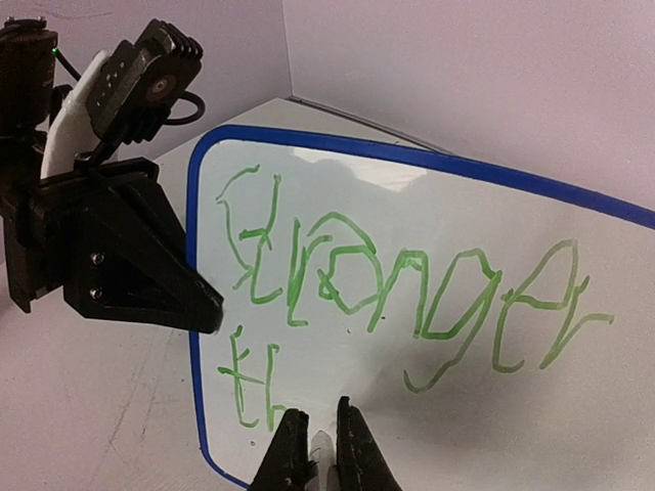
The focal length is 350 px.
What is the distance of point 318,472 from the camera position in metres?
0.075

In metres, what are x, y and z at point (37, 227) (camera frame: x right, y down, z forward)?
(-0.122, -0.008, 0.118)

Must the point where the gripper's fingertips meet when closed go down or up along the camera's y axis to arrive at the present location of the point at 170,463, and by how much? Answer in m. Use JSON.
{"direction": "down", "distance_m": 0.113}

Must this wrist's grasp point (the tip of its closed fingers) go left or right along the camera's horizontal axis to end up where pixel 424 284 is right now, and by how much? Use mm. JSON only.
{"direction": "right", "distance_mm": 33}

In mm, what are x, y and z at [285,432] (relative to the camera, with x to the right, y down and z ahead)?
(-9, 45, 78)

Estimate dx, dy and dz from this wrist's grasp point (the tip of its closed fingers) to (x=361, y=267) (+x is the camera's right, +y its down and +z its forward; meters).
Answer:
(0.012, -0.044, 0.030)

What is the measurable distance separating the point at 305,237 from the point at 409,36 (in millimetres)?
455

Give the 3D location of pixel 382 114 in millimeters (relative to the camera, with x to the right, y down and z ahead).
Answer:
(106, -226, 566)

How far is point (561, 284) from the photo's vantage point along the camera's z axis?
0.324ft

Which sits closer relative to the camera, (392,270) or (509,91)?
(392,270)

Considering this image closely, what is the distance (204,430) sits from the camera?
0.184 m

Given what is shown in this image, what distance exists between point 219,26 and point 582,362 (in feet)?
2.077

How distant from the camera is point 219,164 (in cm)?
13.4

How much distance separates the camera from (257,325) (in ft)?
0.484

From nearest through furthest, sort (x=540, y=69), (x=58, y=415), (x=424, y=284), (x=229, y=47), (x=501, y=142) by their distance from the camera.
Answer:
(x=424, y=284)
(x=58, y=415)
(x=540, y=69)
(x=501, y=142)
(x=229, y=47)

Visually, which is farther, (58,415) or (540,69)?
(540,69)

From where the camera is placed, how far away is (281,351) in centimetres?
14.6

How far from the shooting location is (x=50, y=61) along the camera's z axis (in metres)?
0.143

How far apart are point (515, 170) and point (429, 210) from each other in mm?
31

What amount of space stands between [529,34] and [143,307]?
0.469m

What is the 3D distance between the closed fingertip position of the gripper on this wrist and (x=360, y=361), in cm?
4.2

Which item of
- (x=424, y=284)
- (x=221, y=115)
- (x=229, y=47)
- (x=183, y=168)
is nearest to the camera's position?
(x=424, y=284)

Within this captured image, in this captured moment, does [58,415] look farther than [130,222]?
Yes

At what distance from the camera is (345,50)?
1.758 feet

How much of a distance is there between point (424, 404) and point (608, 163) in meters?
0.412

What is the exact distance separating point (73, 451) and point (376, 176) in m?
0.320

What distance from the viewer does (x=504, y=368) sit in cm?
11.3
